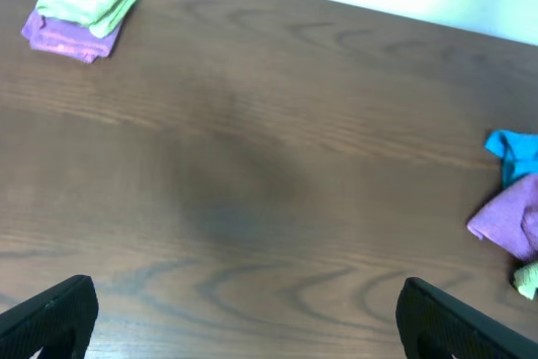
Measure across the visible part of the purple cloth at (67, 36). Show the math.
Actual span ≈ 13.4 cm
Endpoints: (23, 29), (112, 45)
Span in the image = √((112 − 23)² + (45 − 29)²) = 90 px
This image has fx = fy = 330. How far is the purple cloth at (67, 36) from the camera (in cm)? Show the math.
Depth = focal length × actual span ÷ span in the image = 330 × 13.4 ÷ 90 = 49.1 cm
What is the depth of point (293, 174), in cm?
49.6
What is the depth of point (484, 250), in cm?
51.5
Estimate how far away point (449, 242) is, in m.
0.507
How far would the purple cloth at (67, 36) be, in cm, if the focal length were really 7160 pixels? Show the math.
Depth = focal length × actual span ÷ span in the image = 7160 × 13.4 ÷ 90 = 1066.0 cm
